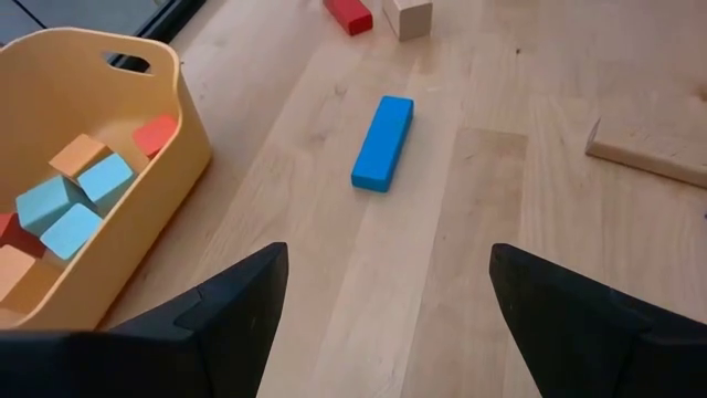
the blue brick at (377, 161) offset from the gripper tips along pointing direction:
13.5 centimetres
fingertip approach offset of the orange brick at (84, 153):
14.6 centimetres
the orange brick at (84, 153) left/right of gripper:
Left
